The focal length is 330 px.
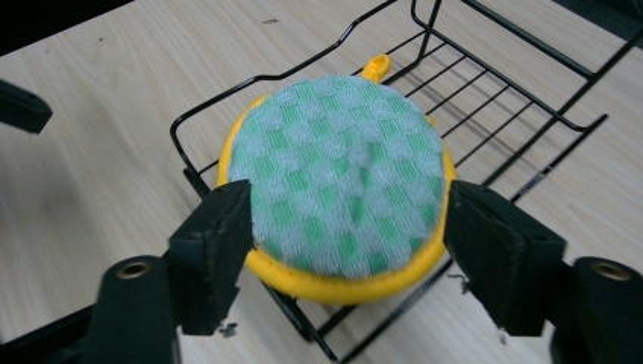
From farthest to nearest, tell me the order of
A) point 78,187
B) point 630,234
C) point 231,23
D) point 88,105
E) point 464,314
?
point 231,23 > point 88,105 > point 78,187 > point 630,234 > point 464,314

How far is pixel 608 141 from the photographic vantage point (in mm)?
230

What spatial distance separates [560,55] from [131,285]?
8.81 inches

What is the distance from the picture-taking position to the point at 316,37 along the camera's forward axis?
0.29 m

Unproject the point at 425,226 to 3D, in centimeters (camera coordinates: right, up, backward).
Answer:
(4.4, -1.9, -14.0)

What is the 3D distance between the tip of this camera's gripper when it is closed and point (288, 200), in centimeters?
3.5

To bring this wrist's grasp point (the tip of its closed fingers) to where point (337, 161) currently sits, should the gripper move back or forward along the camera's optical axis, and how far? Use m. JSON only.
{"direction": "forward", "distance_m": 0.033}

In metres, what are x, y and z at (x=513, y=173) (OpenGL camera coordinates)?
(0.129, 0.005, -0.219)

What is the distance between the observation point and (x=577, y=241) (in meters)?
0.20

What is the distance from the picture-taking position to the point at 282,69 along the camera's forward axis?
0.882 feet

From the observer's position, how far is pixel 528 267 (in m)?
0.06

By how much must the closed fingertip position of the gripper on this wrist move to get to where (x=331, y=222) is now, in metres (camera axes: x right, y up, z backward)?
(-0.005, -0.010, -0.022)

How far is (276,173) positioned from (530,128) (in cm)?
19.7

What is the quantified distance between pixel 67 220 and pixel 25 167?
0.06 meters

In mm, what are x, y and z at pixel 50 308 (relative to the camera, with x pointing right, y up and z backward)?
(-153, -72, -186)

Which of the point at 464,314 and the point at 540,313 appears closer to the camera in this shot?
the point at 540,313

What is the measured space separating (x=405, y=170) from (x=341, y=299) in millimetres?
62

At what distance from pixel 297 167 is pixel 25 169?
0.706 feet

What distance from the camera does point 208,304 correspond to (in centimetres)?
6.8

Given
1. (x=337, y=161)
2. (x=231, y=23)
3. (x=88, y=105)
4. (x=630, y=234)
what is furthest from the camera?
(x=231, y=23)

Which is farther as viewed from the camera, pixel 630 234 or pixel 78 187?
pixel 78 187

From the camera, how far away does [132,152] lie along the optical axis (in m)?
0.23

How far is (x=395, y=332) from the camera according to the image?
6.91 inches

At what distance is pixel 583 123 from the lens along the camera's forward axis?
0.24m

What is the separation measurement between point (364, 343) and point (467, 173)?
0.13 m

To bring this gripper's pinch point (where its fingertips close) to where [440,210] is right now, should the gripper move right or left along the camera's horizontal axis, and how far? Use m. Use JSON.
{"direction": "right", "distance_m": 0.044}
